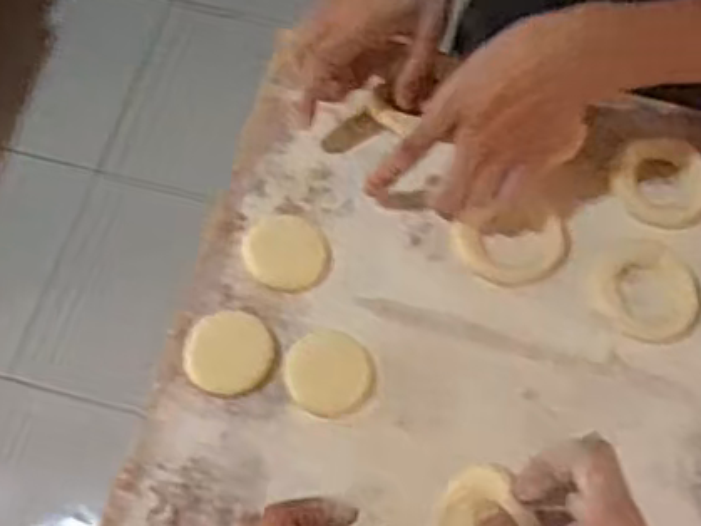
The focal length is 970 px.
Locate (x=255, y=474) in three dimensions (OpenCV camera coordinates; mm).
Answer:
(-59, 130, 595)

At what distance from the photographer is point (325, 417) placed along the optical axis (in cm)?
61.0

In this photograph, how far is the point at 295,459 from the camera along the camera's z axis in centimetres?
60.0

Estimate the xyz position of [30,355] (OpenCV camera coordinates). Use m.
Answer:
(-0.538, 0.156, 1.636)

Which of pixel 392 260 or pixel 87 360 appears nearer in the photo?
pixel 392 260

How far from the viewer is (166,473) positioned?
0.590 meters

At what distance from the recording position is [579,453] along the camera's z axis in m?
0.469

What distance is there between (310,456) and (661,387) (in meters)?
0.224

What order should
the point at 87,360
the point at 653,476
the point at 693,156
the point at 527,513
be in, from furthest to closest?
the point at 87,360 → the point at 693,156 → the point at 653,476 → the point at 527,513

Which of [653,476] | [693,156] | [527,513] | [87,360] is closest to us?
[527,513]

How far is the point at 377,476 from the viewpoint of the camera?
1.964ft

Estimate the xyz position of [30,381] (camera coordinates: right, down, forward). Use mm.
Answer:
(-536, 198, 1630)

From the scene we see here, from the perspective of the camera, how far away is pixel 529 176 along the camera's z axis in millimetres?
628

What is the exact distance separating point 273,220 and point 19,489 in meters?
1.102

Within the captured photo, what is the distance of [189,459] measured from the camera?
593 millimetres

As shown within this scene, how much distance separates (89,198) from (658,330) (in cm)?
124.9

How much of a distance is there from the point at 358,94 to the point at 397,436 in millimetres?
243

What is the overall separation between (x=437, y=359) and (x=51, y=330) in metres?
1.175

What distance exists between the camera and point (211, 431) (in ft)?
1.974

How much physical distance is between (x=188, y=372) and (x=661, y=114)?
0.368 metres

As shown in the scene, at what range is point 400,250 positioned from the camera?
25.55 inches
